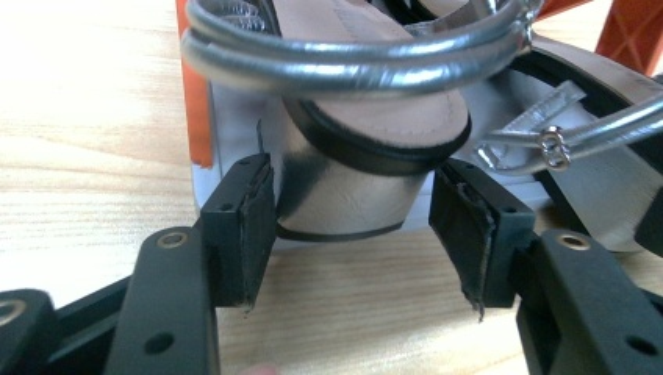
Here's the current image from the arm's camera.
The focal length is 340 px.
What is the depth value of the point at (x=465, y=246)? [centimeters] 8.3 cm
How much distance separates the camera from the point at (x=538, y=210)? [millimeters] 169 mm
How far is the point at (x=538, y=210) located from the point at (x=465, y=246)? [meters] 0.112 m
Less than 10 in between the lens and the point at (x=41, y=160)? yes
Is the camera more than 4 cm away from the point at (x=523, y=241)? yes
